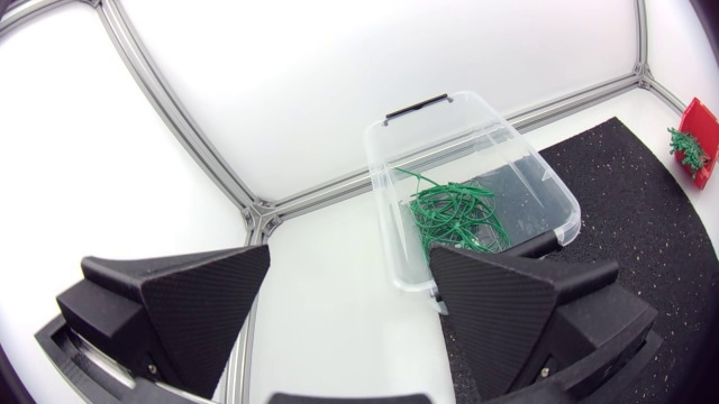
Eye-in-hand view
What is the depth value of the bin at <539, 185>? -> 21.5 centimetres
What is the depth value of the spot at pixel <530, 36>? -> 37.6 centimetres
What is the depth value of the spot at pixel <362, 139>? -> 54.1 centimetres
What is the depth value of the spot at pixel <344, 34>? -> 39.5 centimetres
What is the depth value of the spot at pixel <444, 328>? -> 29.1 centimetres
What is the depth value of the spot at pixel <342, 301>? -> 40.4 centimetres
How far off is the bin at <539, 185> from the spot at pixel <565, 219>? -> 5.2 centimetres
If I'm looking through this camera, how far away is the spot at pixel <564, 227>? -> 15.3 centimetres
